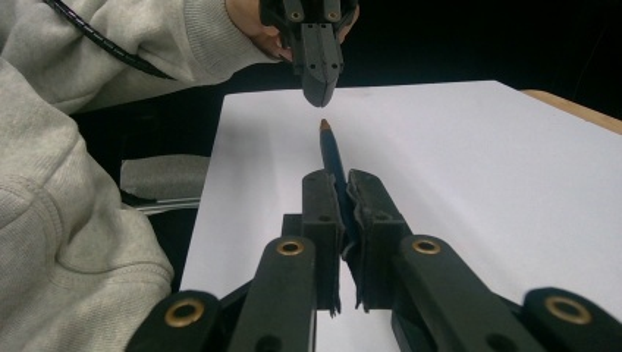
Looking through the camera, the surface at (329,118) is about 17 inches away.
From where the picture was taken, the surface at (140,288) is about 9 inches away.
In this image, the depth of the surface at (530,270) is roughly 8 inches.
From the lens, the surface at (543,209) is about 11 inches away.
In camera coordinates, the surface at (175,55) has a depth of 13 inches.
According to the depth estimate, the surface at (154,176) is 64 inches from the camera.
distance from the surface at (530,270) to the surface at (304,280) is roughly 9 inches
